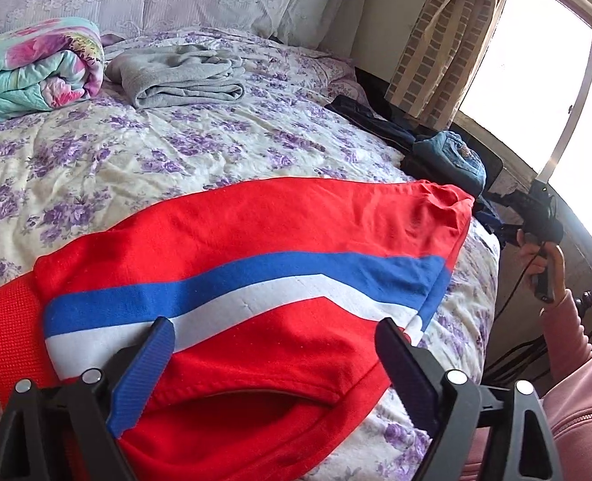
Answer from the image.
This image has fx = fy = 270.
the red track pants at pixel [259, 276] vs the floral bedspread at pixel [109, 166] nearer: The red track pants
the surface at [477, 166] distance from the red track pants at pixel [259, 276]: 675 millimeters
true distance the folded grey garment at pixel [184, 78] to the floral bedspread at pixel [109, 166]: 244 millimeters
